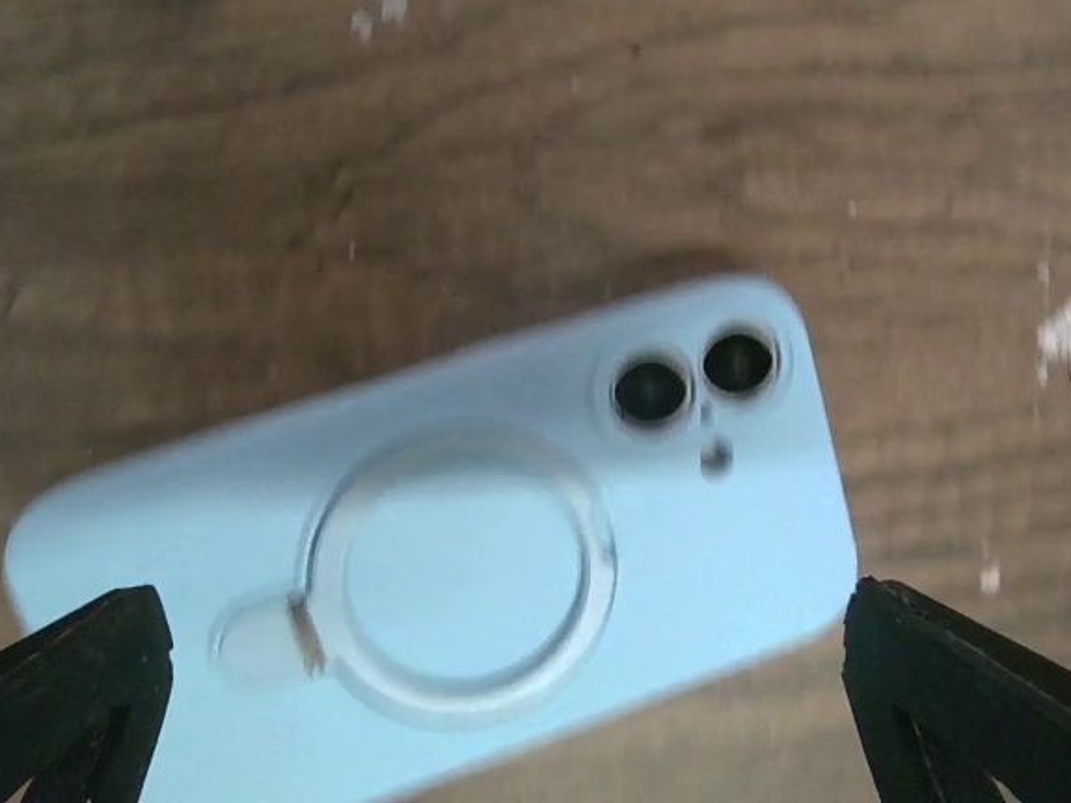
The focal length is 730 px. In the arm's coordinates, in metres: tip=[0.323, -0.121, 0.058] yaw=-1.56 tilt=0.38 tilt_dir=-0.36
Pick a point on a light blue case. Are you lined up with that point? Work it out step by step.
Light blue case: pixel (421, 571)
Where the gripper would land: (475, 534)
Error right in the picture ~ -0.010 m
Error up in the picture ~ -0.006 m
Picture right, in the arm's axes = (cos(yaw), sin(yaw)) = (cos(-1.56), sin(-1.56)) = (0.011, -1.000)
Picture up, in the arm's axes = (-sin(yaw), cos(yaw)) = (1.000, 0.011)
Move = error right * picture right + error up * picture up = -0.010 * (0.011, -1.000) + (-0.006) * (1.000, 0.011) = (-0.006, 0.010) m
Goal = tip + move = (0.323, -0.121) + (-0.006, 0.010) = (0.317, -0.111) m
Length of the move = sqrt((-0.006)**2 + 0.010**2) = 0.012 m
Lined up (within 0.02 m)? 0.012 < 0.02, so yes
